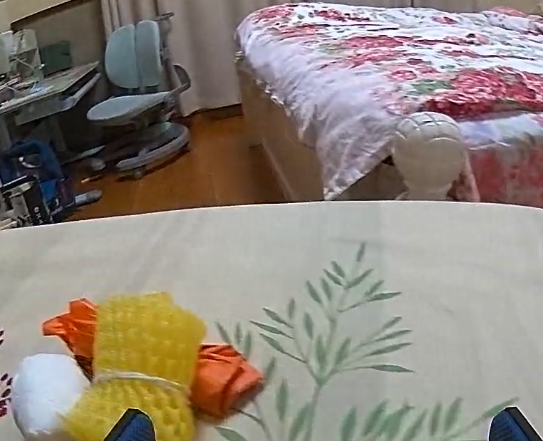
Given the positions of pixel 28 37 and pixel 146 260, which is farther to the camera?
pixel 28 37

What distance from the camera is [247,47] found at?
62.30 inches

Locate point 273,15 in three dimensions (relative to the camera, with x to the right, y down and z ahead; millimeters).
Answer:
(-11, -876, 1731)

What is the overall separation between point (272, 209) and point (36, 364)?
0.218m

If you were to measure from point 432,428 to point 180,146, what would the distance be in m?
2.327

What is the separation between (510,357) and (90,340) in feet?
0.699

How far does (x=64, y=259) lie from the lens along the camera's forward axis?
34.4 cm

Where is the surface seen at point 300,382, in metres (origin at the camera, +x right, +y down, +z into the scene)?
(0.013, 0.078, 0.201)

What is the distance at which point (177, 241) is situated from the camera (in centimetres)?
33.4

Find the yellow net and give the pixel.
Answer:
(140,376)

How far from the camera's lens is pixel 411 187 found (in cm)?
53.2

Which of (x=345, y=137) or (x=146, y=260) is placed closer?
(x=146, y=260)

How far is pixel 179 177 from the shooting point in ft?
7.011

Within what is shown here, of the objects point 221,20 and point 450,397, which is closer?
point 450,397

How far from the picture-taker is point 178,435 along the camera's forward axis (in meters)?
0.155

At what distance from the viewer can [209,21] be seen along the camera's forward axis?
2545 millimetres

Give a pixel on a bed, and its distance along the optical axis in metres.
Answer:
(501, 98), 0.572 metres

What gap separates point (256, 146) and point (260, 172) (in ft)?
1.168

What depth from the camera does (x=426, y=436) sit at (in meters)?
0.164
